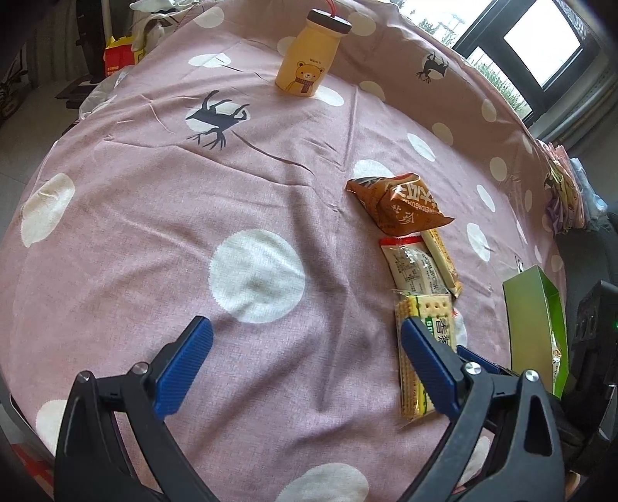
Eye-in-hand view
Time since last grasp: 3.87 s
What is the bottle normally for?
Holding drinks.

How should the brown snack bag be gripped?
Gently, to avoid crushing the contents.

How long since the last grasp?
It has been 3.87 s since the last grasp.

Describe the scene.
A pink cloth with white dots and dark deer prints covers a wide surface near a window. On it are a yellow bottle with a bear picture, several packaged items and an open green box. Dark gripper fingers with blue pads reach in from the bottom.

Can you tell how far the pink dotted cloth at pixel (154, 192) is from the camera?
0.148 m

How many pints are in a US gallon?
There are 8 US pints in a US gallon.

